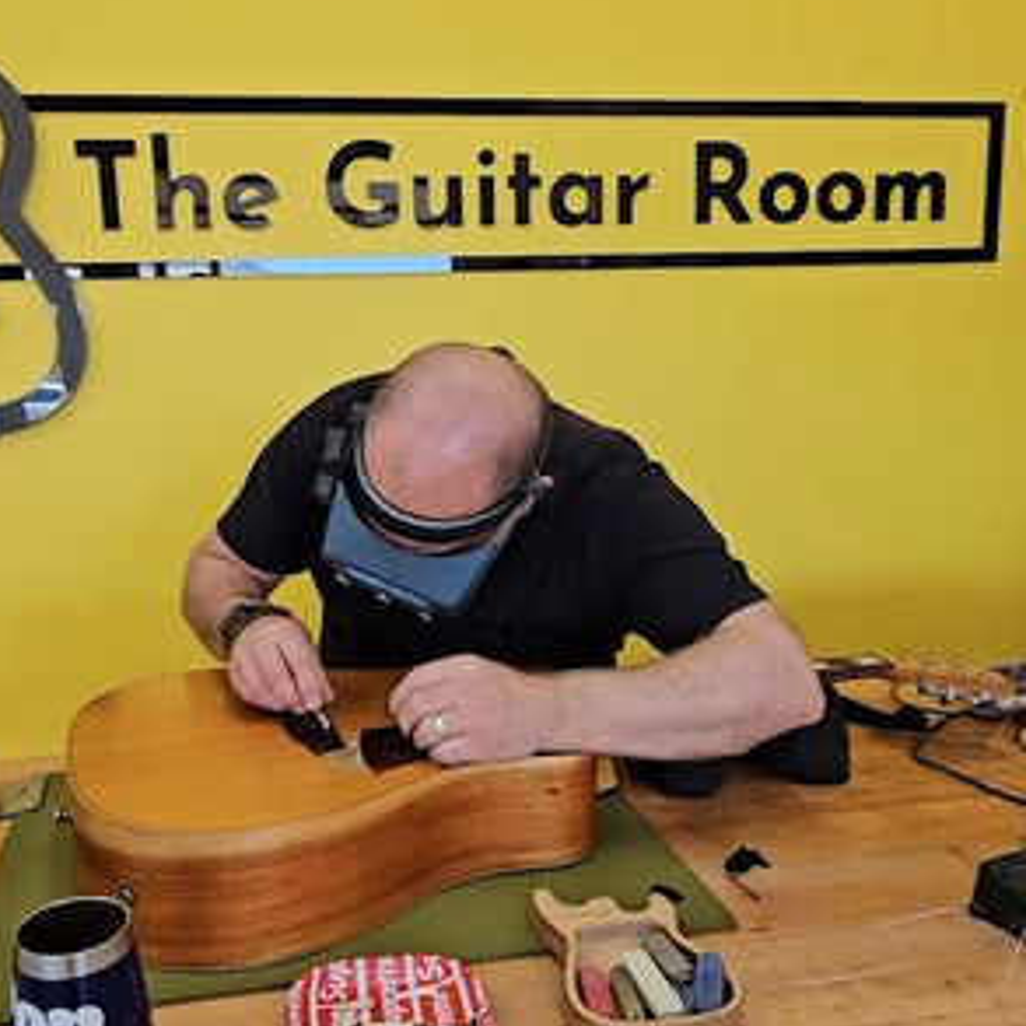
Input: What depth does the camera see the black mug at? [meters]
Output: 0.774
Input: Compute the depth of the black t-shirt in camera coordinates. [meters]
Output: 1.356
